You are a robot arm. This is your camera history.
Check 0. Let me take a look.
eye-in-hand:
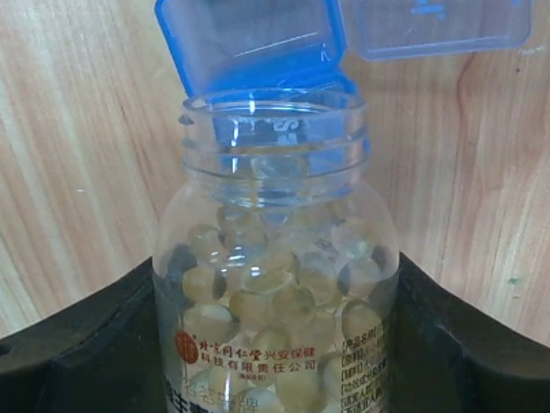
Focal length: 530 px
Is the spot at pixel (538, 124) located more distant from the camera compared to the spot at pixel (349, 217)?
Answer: yep
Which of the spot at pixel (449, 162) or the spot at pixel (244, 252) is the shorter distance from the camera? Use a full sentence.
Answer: Comparing the spot at pixel (449, 162) and the spot at pixel (244, 252), the smaller distance from the camera belongs to the spot at pixel (244, 252).
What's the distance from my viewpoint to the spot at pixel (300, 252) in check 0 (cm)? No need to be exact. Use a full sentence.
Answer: The z-distance from the camera to the spot at pixel (300, 252) in check 0 is 9 cm.
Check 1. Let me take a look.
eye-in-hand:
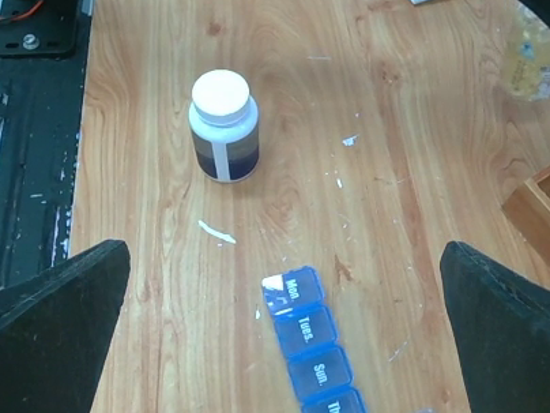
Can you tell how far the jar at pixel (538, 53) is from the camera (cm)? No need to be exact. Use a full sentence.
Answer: The z-distance from the camera to the jar at pixel (538, 53) is 38 cm.
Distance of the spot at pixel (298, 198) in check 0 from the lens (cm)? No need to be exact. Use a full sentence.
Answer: The spot at pixel (298, 198) in check 0 sits 9 cm from the camera.
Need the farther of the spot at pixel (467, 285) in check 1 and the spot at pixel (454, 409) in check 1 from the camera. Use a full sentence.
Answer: Of the spot at pixel (467, 285) in check 1 and the spot at pixel (454, 409) in check 1, the more remote from the camera is the spot at pixel (454, 409) in check 1.
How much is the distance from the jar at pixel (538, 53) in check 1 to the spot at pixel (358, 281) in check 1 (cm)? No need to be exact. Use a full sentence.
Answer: The real-world distance between the jar at pixel (538, 53) in check 1 and the spot at pixel (358, 281) in check 1 is approximately 22 cm.
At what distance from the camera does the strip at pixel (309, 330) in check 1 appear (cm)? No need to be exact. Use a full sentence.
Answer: The scene depth at the strip at pixel (309, 330) in check 1 is 36 cm.
